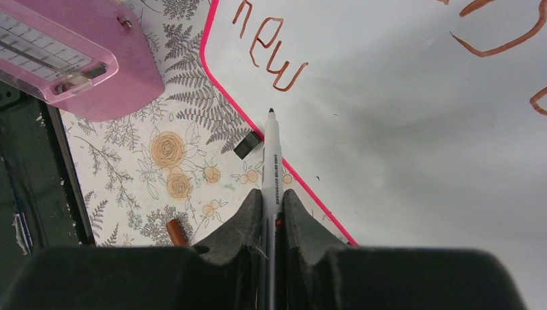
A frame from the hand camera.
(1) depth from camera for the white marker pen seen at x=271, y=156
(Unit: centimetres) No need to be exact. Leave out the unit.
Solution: 15
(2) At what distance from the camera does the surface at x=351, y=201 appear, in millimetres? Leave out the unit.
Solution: 243
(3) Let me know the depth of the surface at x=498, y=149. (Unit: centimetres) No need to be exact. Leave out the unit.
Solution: 15
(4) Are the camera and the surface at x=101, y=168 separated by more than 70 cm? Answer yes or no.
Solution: no
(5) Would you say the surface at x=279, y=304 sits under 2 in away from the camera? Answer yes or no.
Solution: no
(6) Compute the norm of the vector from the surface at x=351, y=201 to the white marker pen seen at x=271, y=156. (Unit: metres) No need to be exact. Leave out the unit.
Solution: 0.12
